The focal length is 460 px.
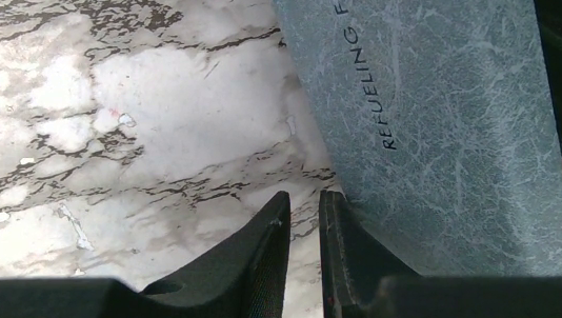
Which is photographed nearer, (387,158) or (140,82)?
(387,158)

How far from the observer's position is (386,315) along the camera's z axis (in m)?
0.034

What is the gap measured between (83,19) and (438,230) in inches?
4.37

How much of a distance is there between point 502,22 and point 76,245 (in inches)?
5.27

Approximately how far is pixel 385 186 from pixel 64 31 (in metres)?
0.098

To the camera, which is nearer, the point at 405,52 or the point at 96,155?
the point at 405,52

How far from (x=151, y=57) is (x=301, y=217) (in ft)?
0.246

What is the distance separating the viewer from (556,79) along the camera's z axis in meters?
0.103

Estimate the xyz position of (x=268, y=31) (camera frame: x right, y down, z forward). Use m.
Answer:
(-0.004, -0.041, 0.147)

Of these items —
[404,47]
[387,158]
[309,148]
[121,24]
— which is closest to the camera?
[404,47]

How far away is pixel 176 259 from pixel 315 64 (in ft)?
0.271

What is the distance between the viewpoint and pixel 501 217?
90 millimetres

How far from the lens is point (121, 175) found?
0.146 meters

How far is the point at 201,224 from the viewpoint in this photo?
0.157 meters

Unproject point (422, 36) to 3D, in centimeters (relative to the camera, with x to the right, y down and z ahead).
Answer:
(2.7, -2.3, 8.3)

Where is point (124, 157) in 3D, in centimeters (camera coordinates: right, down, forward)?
(-4.7, -0.1, 14.4)

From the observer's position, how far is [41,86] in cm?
13.3

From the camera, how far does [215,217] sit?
0.518 feet

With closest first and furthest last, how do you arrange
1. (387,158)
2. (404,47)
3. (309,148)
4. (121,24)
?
1. (404,47)
2. (387,158)
3. (121,24)
4. (309,148)

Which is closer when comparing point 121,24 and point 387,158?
point 387,158

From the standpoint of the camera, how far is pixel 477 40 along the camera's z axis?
7.5 cm

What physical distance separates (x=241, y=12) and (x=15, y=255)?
0.325 ft

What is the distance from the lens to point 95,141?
141 mm
